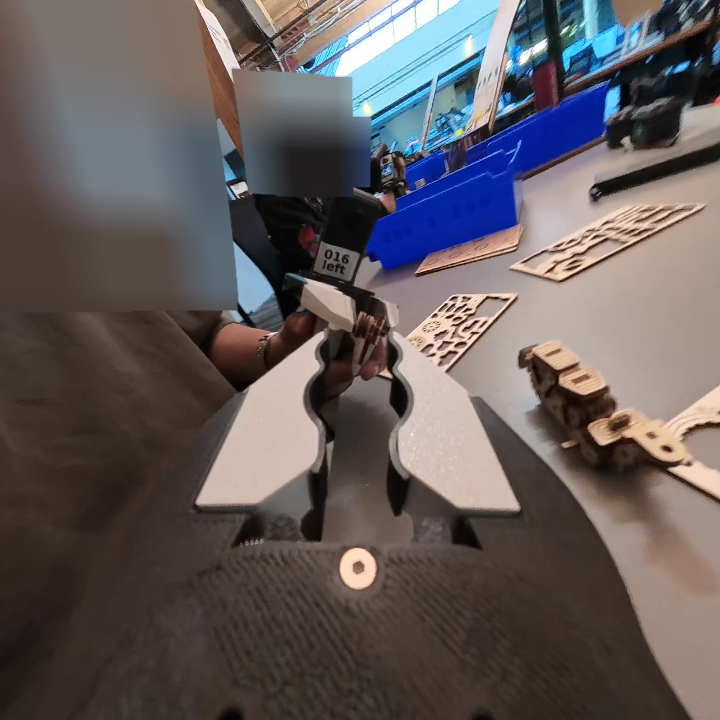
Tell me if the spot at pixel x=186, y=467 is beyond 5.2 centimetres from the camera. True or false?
True
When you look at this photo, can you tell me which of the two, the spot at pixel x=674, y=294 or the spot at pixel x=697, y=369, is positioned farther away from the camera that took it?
The spot at pixel x=674, y=294
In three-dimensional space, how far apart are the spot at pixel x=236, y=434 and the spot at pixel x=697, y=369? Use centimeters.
Approximately 26.1 centimetres
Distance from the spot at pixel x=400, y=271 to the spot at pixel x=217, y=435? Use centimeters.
Approximately 57.7 centimetres
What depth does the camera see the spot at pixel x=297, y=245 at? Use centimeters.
Approximately 113.1 centimetres
